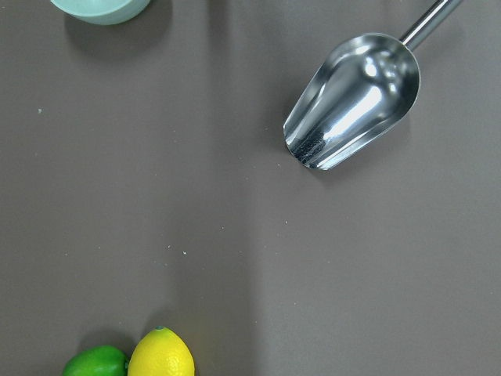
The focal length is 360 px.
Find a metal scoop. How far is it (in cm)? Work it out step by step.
Location: (352, 101)
Opposite edges: (337, 46), (412, 106)
Size in pixels = sqrt((412 - 337)^2 + (106 - 46)^2) = 96 px
Actual size: about 9.5 cm
Distance = focal length * actual size / size in pixels = 360 * 9.5 / 96 = 35.6 cm
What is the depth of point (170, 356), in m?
0.35
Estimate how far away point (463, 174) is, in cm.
37.7
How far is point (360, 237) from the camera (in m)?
0.38
